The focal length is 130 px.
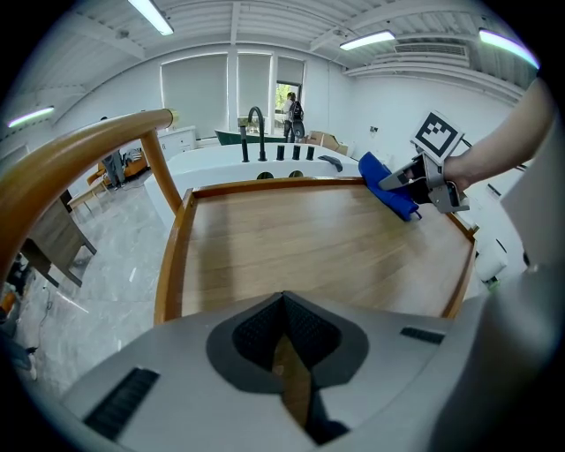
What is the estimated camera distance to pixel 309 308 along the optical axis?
0.253ft

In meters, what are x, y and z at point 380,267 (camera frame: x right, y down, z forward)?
(0.119, 0.049, 0.135)

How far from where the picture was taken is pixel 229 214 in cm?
17.6

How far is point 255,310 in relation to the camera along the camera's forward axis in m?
0.078

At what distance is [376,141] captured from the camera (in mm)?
2586

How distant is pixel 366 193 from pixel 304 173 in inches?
24.97

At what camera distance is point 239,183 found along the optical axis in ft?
0.681

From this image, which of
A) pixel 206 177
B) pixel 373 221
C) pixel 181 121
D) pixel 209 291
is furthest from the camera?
pixel 181 121

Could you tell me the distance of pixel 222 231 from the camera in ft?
0.505

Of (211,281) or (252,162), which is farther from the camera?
(252,162)

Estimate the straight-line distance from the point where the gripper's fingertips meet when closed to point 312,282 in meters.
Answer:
0.025

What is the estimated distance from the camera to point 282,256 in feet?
0.455

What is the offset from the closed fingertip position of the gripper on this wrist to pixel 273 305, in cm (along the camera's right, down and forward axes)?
(-1.4, 0.4, -1.9)

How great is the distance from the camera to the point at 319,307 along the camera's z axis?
0.077 meters

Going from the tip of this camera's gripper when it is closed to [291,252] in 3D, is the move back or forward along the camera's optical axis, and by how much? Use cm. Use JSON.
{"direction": "forward", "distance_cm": 3.3}

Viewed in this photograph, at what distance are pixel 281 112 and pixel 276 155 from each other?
335.3 centimetres

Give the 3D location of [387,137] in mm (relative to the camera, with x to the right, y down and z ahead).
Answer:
(2505, -2142, 2317)

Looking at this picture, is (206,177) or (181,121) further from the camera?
(181,121)

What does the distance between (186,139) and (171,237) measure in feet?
10.878

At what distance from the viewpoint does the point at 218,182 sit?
2.210 ft

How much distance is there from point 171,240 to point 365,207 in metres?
0.289

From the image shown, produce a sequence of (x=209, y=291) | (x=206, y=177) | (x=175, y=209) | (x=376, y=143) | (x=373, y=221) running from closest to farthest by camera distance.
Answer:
1. (x=209, y=291)
2. (x=175, y=209)
3. (x=373, y=221)
4. (x=206, y=177)
5. (x=376, y=143)

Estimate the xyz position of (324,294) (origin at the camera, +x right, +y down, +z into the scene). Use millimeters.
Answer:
(40, 63, 114)

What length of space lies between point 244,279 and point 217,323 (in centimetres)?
5.9

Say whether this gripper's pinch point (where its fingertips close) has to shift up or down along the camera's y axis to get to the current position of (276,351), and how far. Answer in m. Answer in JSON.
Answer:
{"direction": "down", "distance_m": 0.059}

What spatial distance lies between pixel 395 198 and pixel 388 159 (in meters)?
3.331

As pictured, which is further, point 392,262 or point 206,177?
point 206,177
